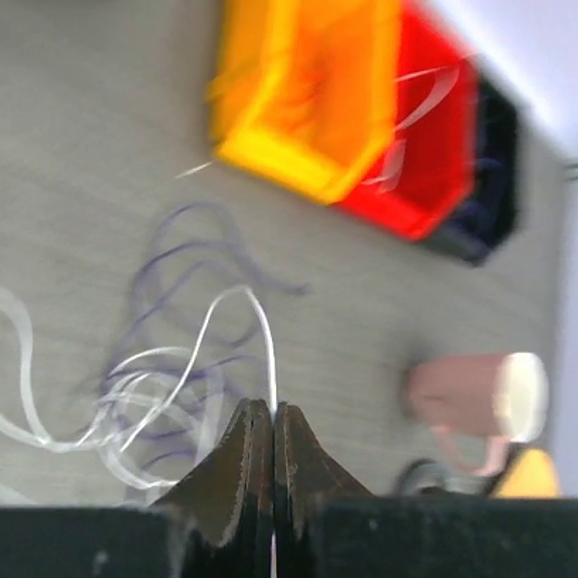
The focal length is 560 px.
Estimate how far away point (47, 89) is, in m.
0.34
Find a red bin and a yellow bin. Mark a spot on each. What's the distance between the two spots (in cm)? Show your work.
Red bin: at (421, 177), depth ≈ 54.4 cm
Yellow bin: at (302, 91), depth ≈ 47.9 cm
Difference in the image plane ≈ 13.1 cm
Depth difference = 54.4 - 47.9 = 6.5 cm
Distance = √(difference in the image plane² + depth difference²) = √(13.1² + 6.5²) = 14.6 cm
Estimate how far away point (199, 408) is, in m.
0.41
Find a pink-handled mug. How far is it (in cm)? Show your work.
Pixel: (490, 397)
Edges: (418, 418), (544, 412)
Apparent span = √((544 - 418)² + (418 - 412)²) = 126 px
Physical span ≈ 11.9 cm
Depth = focal length · physical span / apparent span = 560 · 11.9 / 126 = 52.9 cm
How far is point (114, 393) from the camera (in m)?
0.36
